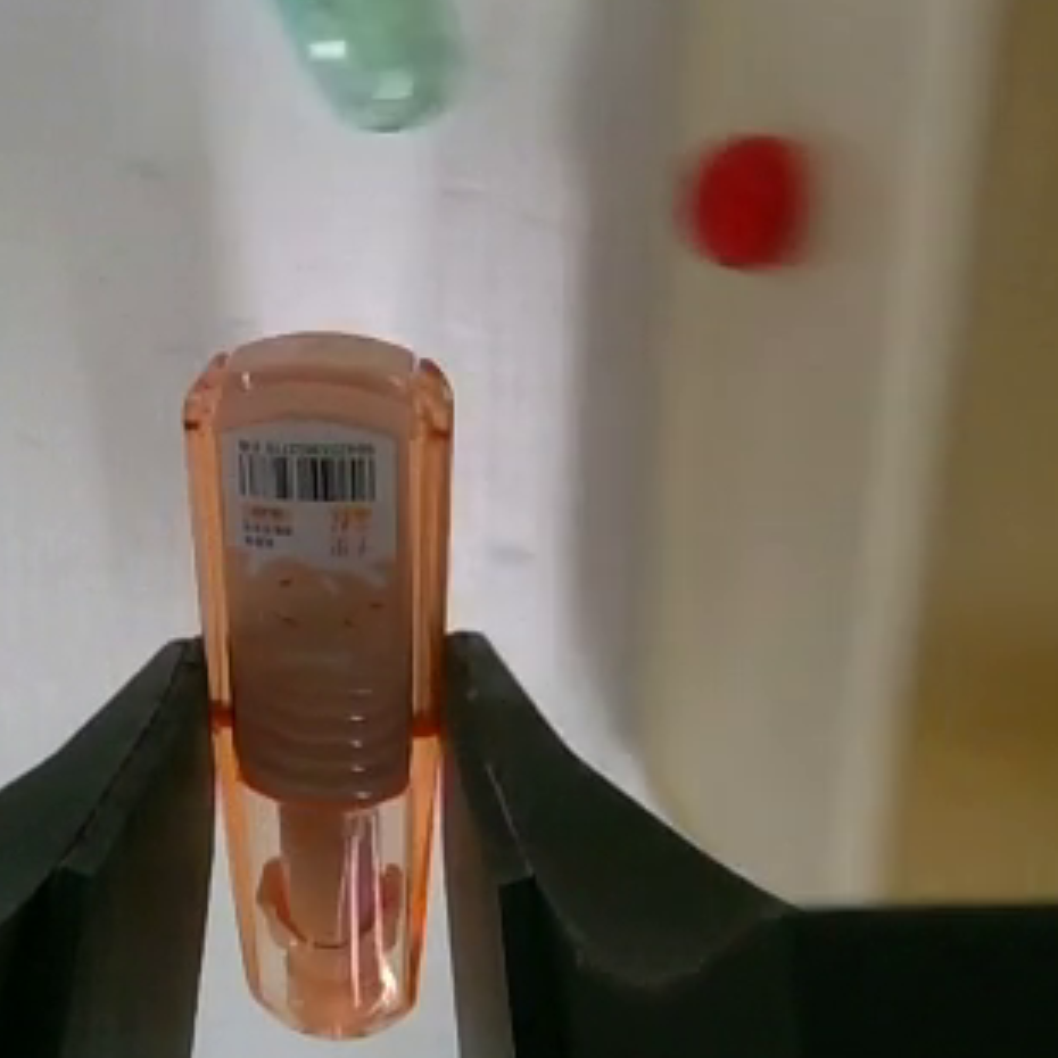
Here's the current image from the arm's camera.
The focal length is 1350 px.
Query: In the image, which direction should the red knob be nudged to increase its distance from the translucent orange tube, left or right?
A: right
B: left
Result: A
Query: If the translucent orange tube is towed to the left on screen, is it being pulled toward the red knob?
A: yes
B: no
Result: B
